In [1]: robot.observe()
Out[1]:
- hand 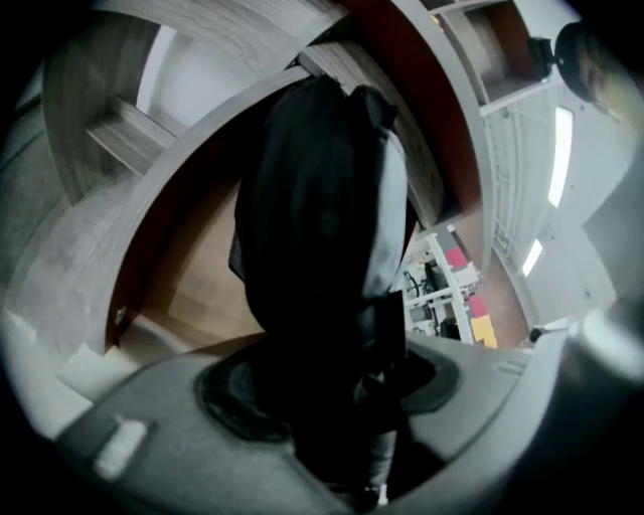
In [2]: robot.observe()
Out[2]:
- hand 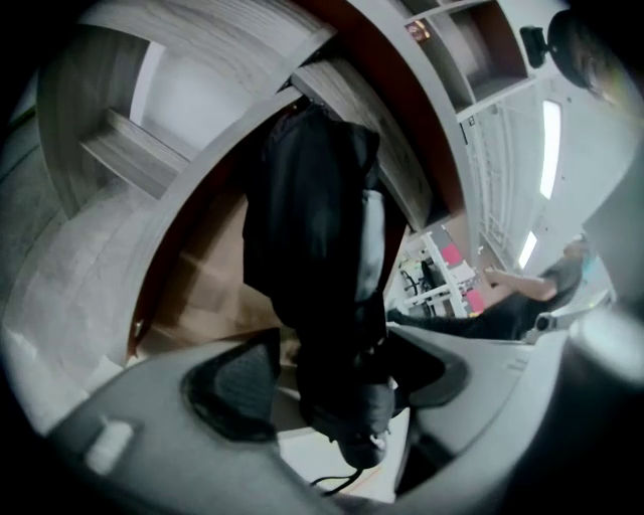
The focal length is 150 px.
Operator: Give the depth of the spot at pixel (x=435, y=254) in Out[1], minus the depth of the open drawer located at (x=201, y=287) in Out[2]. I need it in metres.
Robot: 2.03 m
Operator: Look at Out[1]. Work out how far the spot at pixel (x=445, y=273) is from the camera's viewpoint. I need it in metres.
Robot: 1.88 m
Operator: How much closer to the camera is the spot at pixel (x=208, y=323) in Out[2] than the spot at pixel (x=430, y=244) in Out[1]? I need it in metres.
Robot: 2.17 m
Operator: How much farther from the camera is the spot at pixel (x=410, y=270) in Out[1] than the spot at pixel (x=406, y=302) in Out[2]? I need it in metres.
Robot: 0.79 m
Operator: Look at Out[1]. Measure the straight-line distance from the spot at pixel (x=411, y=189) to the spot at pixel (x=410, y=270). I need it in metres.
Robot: 3.26 m
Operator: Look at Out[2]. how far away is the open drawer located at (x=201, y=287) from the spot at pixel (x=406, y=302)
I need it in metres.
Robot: 2.52 m
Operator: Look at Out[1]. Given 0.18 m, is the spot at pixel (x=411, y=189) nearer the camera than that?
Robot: yes
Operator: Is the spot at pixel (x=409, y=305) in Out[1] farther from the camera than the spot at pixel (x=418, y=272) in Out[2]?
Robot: no
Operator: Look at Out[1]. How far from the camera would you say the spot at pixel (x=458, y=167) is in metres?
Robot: 0.10 m
